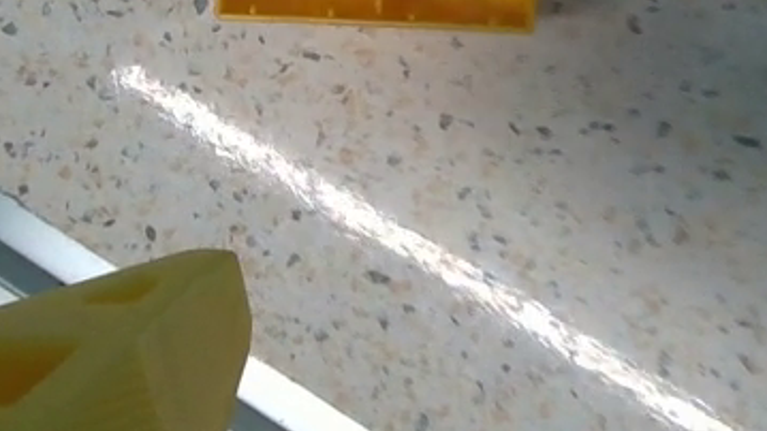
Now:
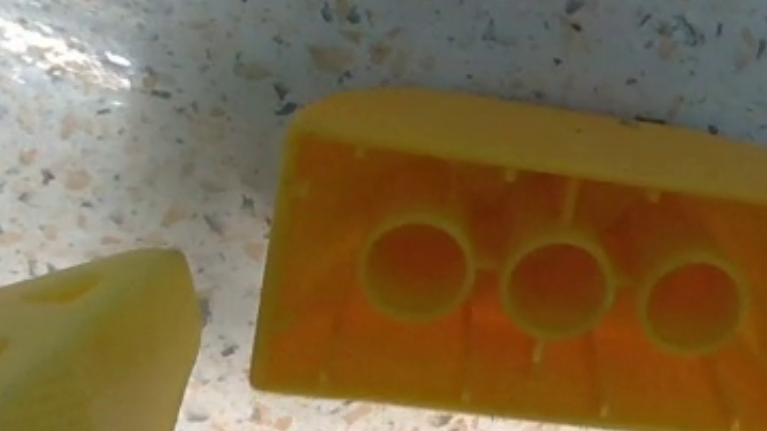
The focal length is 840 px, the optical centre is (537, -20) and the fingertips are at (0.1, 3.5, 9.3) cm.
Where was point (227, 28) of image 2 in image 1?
out of view
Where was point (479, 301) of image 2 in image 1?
out of view
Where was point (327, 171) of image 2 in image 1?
out of view
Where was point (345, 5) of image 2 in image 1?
out of view
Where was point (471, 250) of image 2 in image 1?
out of view
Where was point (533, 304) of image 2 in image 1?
out of view
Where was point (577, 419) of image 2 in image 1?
[394, 22]
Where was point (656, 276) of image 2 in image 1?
out of view
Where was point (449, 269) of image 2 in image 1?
out of view
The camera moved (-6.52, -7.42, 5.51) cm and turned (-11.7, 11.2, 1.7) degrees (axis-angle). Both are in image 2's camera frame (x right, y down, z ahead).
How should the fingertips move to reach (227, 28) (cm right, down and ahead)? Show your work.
Match in image 1: out of view, so can't triangulate
Depth by eye ≈ 10.6 cm
Right of the camera = (x - centre x) * depth / focal length = (227 - 537) * 10.6 / 840 = -3.9 cm
Down from the camera = (y - centre y) * depth / focal length = (28 - (-20)) * 10.6 / 840 = 0.6 cm
Offset = (right, down, depth) - fingertips = (-3.9, 0.6, 10.6) - (0.1, 3.5, 9.3) = (-4.0, -2.9, 1.3) cm
Between the fingers? no
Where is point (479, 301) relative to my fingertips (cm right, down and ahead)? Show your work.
Match in image 1: out of view, so can't triangulate
Depth by eye ≈ 9.6 cm
Right of the camera = (x - centre x) * depth / focal length = (479 - 537) * 9.6 / 840 = -0.7 cm
Down from the camera = (y - centre y) * depth / focal length = (301 - (-20)) * 9.6 / 840 = 3.7 cm
Offset = (right, down, depth) - fingertips = (-0.7, 3.7, 9.6) - (0.1, 3.5, 9.3) = (-0.8, 0.2, 0.3) cm
Between the fingers? yes
